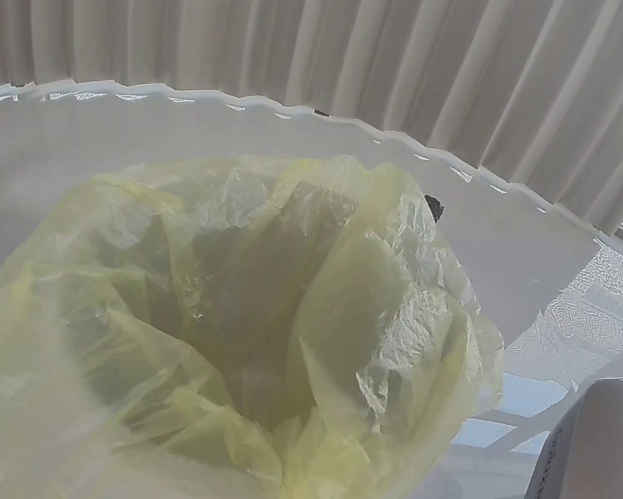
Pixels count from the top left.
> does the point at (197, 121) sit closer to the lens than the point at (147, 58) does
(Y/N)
Y
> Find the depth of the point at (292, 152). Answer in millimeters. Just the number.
961
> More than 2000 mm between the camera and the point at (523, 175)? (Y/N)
N
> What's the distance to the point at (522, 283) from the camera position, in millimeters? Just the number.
739
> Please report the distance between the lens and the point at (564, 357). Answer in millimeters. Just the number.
567
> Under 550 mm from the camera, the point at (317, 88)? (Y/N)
N
